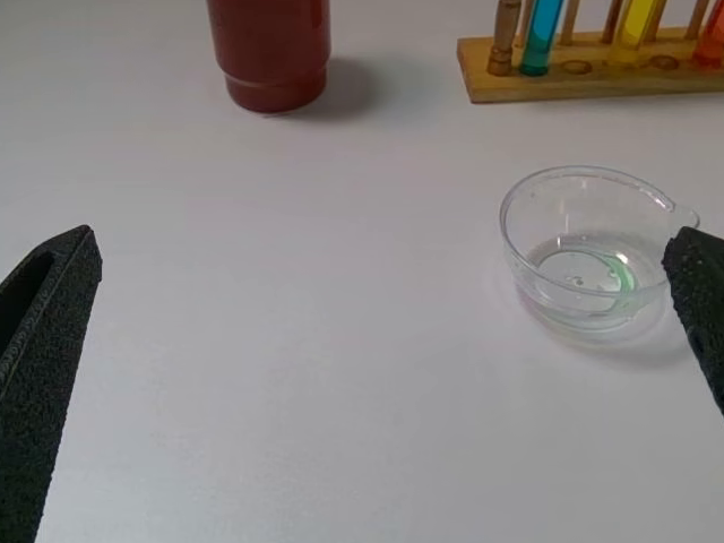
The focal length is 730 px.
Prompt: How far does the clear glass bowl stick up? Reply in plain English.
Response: In this pose, the height of the clear glass bowl is 39 millimetres.

